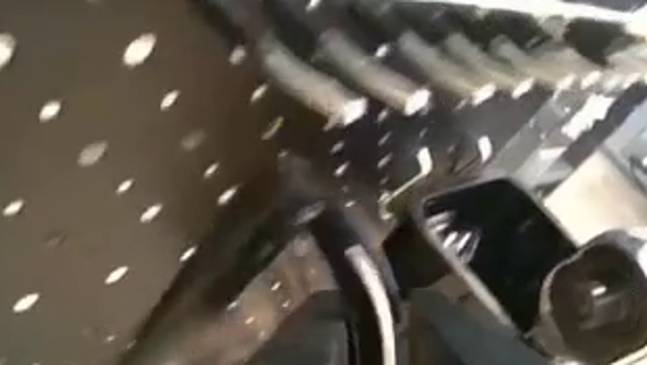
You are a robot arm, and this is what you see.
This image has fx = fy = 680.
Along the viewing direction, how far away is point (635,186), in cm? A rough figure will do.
344
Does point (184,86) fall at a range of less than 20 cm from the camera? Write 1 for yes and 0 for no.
1
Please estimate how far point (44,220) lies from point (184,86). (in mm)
39
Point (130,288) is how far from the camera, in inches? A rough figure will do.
7
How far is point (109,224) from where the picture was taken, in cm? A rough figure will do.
15
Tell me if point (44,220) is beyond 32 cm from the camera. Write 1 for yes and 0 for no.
0
